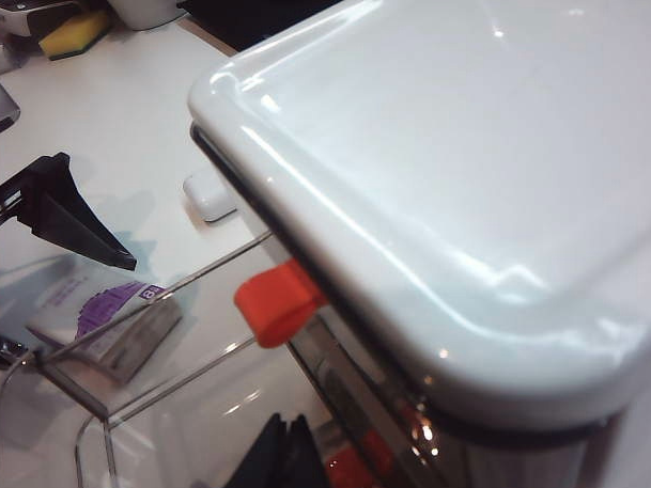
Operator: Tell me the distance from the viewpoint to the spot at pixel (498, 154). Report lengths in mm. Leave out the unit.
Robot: 90
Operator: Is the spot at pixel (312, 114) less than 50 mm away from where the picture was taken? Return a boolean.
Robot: false
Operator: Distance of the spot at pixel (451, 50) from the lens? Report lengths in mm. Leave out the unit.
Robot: 124
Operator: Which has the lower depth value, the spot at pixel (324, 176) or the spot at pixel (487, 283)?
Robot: spot at pixel (487, 283)
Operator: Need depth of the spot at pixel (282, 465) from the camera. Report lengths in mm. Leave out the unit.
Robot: 89
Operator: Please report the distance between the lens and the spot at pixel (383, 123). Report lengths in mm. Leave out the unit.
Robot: 108
